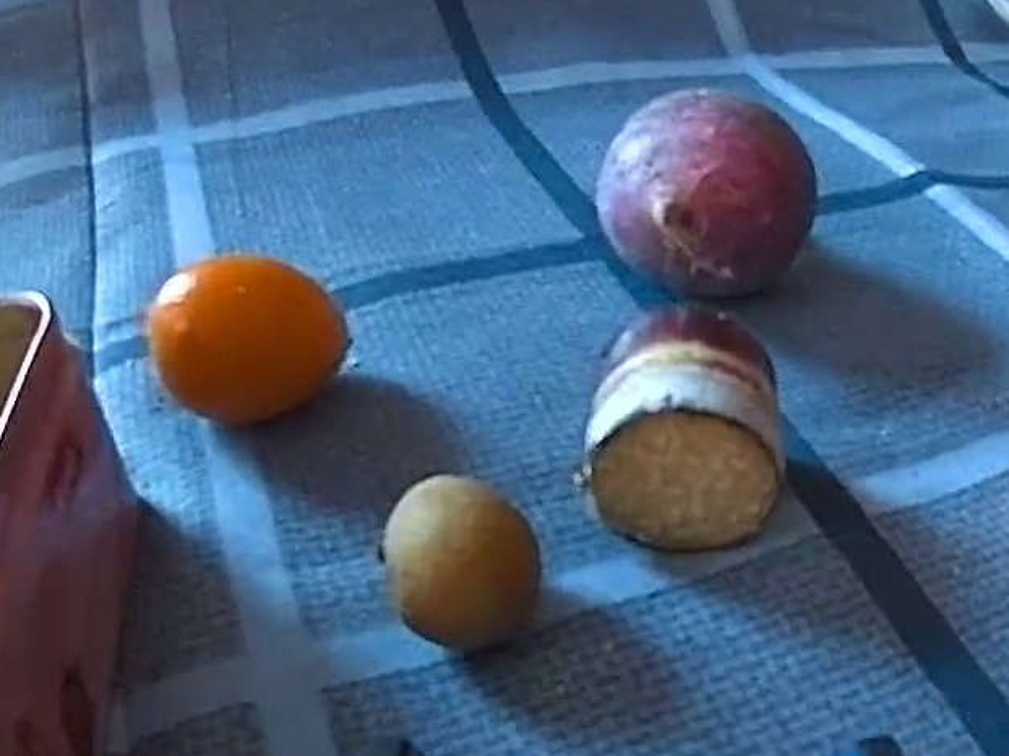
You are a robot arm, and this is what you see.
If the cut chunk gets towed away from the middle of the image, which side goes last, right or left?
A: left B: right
A
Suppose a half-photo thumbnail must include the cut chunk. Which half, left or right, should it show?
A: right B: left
A
